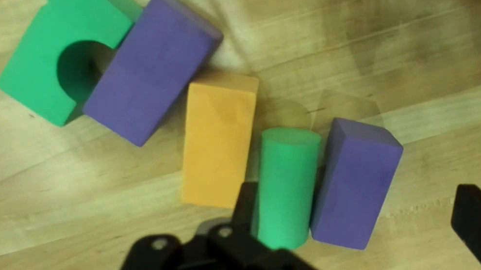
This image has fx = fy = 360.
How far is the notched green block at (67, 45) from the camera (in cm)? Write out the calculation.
Real span: about 3.9 cm
Endpoints: (30, 23), (93, 60)
Span in the image = sqrt((93 - 30)^2 + (60 - 23)^2) = 73 px
Distance = focal length * real span / span in the image = 360 * 3.9 / 73 = 19.2 cm
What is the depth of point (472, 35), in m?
0.224
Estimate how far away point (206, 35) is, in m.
0.187
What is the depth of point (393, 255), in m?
0.284
